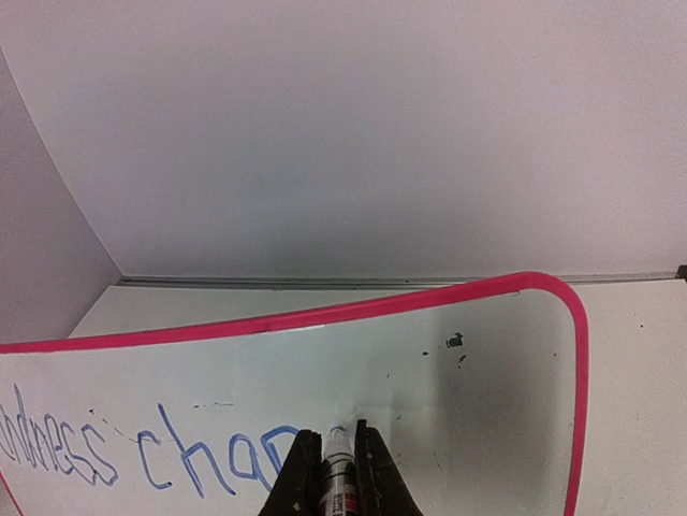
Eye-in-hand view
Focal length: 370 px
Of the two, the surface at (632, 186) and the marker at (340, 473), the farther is the surface at (632, 186).
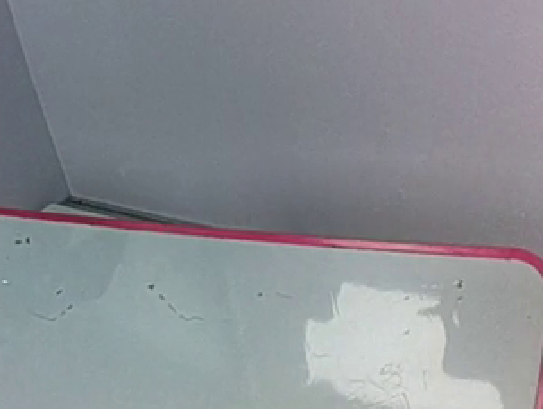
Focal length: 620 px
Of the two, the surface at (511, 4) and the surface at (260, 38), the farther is the surface at (260, 38).
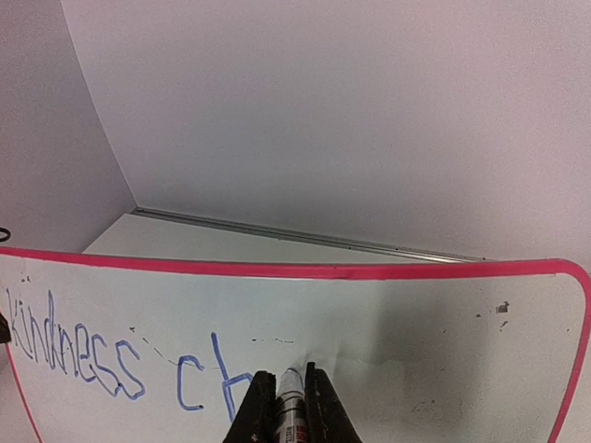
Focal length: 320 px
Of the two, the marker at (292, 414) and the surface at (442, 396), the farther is the surface at (442, 396).
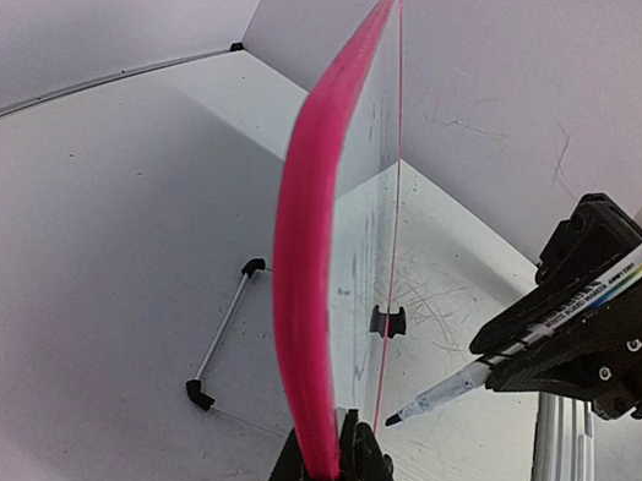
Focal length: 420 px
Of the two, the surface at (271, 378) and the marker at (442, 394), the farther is the surface at (271, 378).
